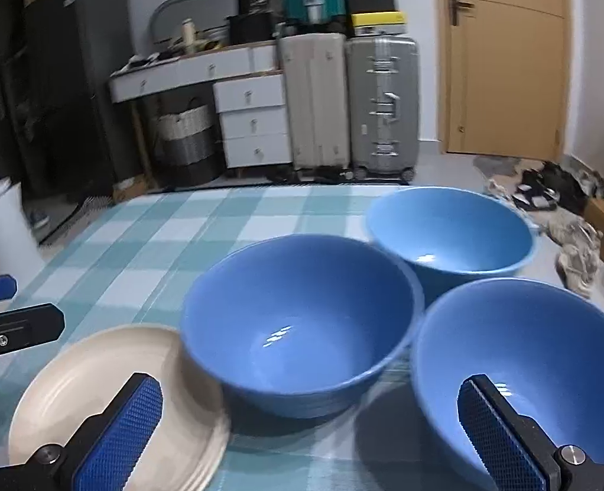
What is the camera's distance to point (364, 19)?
1.55 m

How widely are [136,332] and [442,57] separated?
7.433 feet

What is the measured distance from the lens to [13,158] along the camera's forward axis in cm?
214.6

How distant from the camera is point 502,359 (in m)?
0.24

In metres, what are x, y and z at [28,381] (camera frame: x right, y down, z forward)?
(-0.303, 0.140, 0.290)

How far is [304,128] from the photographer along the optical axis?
1.78 metres

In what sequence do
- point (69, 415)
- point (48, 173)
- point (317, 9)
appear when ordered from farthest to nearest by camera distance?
1. point (48, 173)
2. point (317, 9)
3. point (69, 415)

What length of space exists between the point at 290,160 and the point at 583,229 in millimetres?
1440

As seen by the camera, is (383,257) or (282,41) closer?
(383,257)

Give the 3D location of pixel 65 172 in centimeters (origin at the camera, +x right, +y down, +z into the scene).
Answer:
(-162.1, -53.5, 206.7)

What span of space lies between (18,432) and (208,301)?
213 millimetres

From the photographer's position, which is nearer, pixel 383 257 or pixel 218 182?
pixel 383 257

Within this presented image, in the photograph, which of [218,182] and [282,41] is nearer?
[282,41]

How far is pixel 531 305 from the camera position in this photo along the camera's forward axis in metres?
0.24

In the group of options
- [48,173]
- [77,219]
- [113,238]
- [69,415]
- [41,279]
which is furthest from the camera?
[48,173]

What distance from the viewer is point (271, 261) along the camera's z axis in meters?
0.32

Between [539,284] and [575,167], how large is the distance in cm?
242.3

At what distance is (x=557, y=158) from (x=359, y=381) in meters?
2.68

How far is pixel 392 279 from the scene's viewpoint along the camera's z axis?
0.28 metres

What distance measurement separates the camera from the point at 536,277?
1.05 metres

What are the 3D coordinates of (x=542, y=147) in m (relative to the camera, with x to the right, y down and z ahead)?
(1.667, -0.728, 2.064)

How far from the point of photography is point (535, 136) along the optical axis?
2040 millimetres

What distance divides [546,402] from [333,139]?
171.2cm
